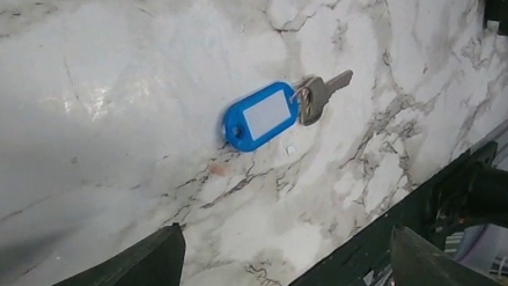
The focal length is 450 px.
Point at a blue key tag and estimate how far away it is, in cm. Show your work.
Location: (262, 116)
Endpoints: (250, 96), (272, 138)
Apparent size = √((272 − 250)² + (138 − 96)²) = 47 px
Real size ≈ 2.3 cm
Depth = focal length × real size ÷ apparent size = 450 × 2.3 ÷ 47 = 22.0 cm
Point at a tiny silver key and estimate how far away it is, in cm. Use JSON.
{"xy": [316, 93], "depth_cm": 24.0}
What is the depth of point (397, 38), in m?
0.305
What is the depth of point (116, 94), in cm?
15.2
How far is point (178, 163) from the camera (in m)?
0.182
